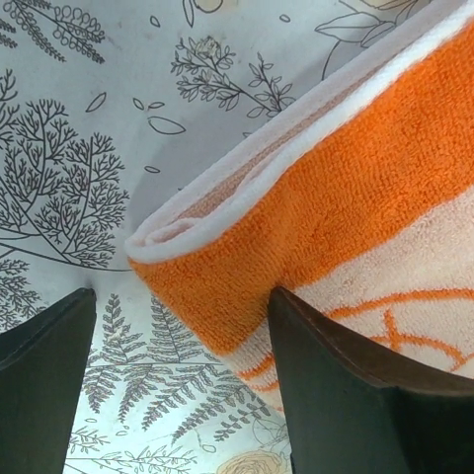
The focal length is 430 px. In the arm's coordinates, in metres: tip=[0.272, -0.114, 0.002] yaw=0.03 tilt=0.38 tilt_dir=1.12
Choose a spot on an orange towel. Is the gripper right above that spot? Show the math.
Orange towel: at (405, 202)
Spot straight below the gripper: (180, 296)
Error right in the picture ≈ 0.071 m
Error up in the picture ≈ 0.034 m
Picture right, in the arm's axes = (cos(yaw), sin(yaw)) = (cos(0.03), sin(0.03)) = (1.000, 0.030)
Picture up, in the arm's axes = (-sin(yaw), cos(yaw)) = (-0.030, 1.000)
Move = error right * picture right + error up * picture up = 0.071 * (1.000, 0.030) + 0.034 * (-0.030, 1.000) = (0.070, 0.036) m
Target = tip + move = (0.272, -0.114) + (0.070, 0.036) = (0.342, -0.078) m
Distance to move = sqrt(0.070^2 + 0.036^2) = 0.079 m
Lined up (within 0.02 m)? 0.079 >= 0.02, so no
